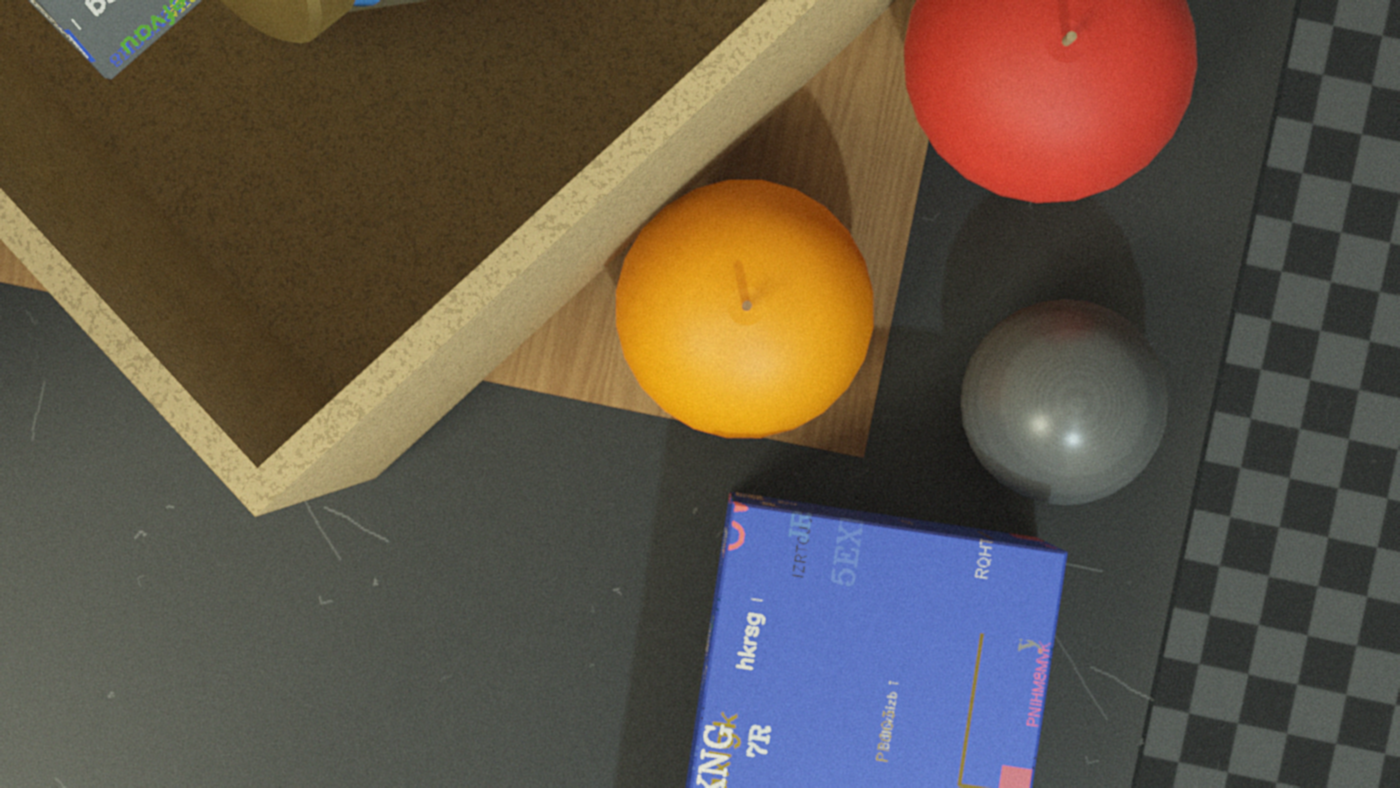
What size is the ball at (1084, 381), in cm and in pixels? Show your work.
True size ≈ 5.6 cm
Edge pixels: (992, 474), (1137, 329)
Size in the image = √((1137 - 992)² + (474 - 329)²) = 205 px
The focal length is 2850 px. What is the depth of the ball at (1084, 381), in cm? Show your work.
Distance = focal length × true size / size in the image = 2850 × 5.6 / 205 = 77.9 cm
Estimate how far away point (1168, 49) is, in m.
0.751
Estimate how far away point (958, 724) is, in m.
0.751
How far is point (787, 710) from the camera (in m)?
0.751
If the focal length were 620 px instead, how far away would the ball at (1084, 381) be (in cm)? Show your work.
Distance = focal length × true size / size in the image = 620 × 5.6 / 205 = 16.9 cm
